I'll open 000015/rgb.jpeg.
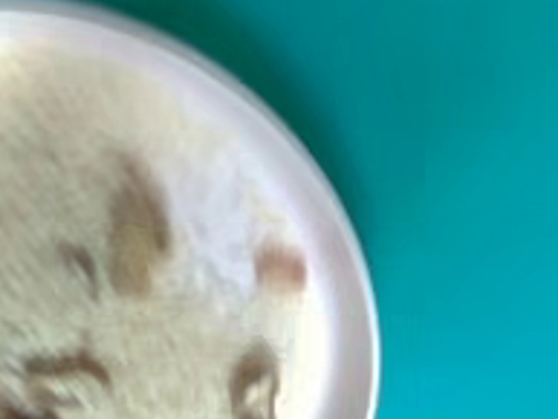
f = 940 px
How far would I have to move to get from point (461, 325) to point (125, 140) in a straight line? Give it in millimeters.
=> 96 mm
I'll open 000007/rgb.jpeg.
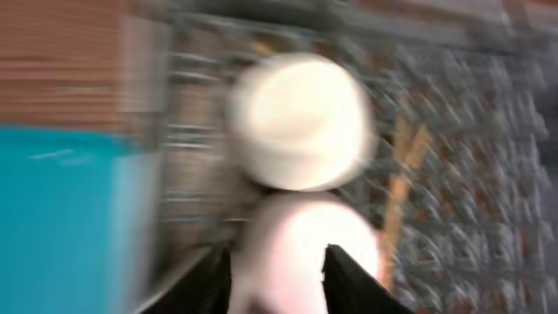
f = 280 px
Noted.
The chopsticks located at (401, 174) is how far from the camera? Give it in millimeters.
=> 325 mm
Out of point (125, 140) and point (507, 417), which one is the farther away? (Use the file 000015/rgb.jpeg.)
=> Point (507, 417)
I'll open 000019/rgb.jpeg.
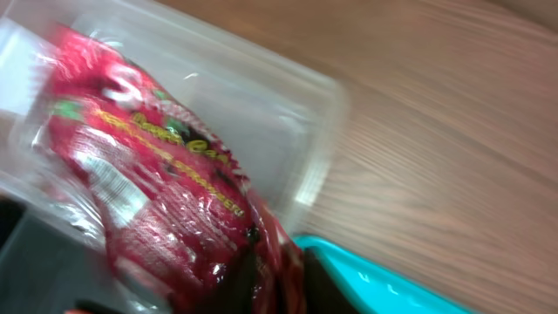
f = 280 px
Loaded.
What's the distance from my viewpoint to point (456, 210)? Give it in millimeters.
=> 311 mm
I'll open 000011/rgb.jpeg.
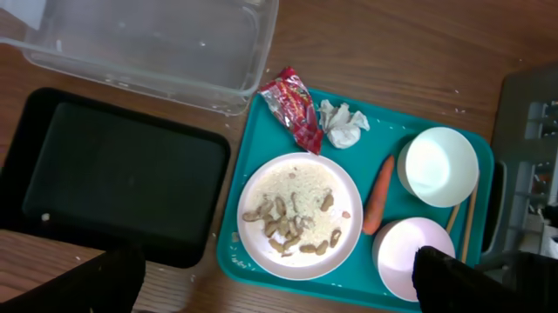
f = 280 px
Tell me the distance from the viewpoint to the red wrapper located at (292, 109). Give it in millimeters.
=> 418 mm
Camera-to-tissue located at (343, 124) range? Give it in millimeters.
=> 423 mm
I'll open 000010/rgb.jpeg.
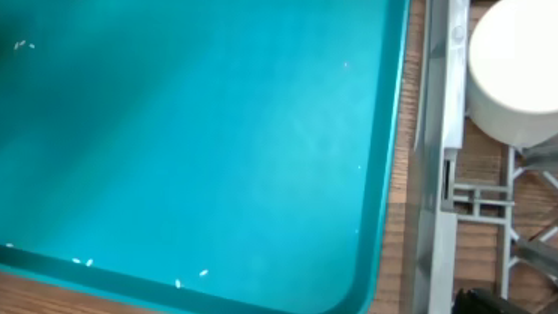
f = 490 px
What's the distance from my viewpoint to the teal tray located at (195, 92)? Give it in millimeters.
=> 358 mm
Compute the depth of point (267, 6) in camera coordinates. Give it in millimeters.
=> 351 mm
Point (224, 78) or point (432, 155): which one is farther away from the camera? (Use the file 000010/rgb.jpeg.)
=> Point (224, 78)
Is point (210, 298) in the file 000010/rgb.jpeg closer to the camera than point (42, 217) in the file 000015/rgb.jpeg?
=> No
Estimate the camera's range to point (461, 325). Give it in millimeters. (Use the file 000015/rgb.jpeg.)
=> 249 mm
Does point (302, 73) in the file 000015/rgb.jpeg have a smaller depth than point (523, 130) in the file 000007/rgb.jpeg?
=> Yes
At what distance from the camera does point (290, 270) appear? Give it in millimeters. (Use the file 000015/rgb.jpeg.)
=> 233 mm
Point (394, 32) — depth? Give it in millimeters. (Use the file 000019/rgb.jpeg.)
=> 336 mm
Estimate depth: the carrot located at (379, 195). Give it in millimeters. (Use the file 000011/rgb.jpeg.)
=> 429 mm
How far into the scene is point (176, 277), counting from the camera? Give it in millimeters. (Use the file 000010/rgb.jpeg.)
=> 355 mm
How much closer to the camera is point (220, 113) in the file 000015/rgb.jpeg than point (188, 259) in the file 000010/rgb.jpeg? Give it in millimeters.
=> 138 mm
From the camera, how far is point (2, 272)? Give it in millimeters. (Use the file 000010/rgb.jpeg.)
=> 386 mm
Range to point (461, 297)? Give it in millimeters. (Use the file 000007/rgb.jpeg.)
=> 320 mm
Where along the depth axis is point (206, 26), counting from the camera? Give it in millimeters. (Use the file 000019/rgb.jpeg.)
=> 343 mm
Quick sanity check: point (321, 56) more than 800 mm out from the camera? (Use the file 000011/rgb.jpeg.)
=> No
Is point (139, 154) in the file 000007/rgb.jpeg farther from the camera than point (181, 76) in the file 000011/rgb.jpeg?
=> No
